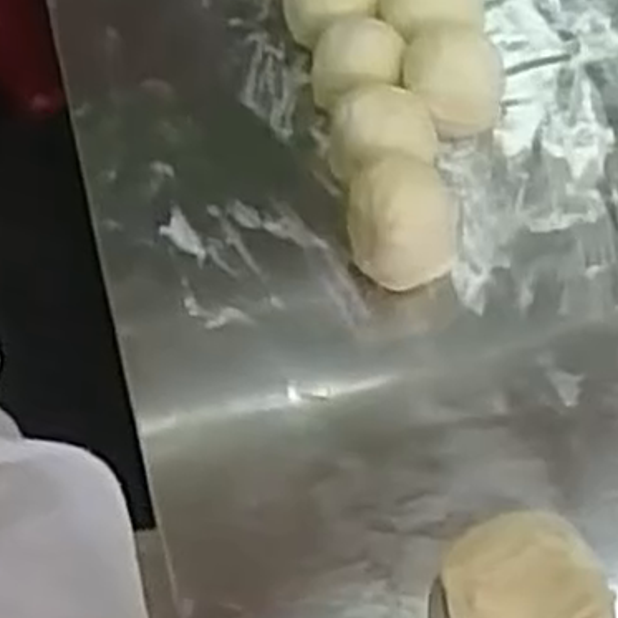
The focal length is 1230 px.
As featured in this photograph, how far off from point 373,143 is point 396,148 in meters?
0.012

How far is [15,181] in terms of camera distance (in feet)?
5.786

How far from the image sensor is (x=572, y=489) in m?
0.535

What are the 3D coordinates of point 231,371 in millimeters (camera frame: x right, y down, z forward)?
(-36, 30, 587)

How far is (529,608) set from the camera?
0.474 meters

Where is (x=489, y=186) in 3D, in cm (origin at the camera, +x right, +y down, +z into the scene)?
(9.4, -6.4, 63.9)

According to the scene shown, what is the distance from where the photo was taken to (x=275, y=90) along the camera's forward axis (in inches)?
27.20

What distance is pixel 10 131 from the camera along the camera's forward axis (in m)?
1.762

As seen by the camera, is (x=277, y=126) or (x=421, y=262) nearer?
(x=421, y=262)

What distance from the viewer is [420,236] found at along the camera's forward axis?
58.3 cm

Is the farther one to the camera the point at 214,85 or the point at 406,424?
the point at 214,85

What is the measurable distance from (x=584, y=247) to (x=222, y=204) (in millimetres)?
185

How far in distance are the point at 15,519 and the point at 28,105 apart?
1479mm

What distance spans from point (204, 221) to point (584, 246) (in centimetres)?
19.2

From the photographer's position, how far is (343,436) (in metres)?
0.560

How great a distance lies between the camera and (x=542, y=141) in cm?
65.4

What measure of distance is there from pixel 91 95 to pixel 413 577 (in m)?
0.344

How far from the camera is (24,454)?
1.209 ft

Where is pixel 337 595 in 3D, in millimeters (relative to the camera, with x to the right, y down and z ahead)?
(12, 120, 513)

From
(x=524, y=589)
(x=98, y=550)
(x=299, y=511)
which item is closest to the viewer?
(x=98, y=550)

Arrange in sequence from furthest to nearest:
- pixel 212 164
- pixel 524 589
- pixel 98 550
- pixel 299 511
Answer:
pixel 212 164 → pixel 299 511 → pixel 524 589 → pixel 98 550

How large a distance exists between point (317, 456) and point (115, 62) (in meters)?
0.284
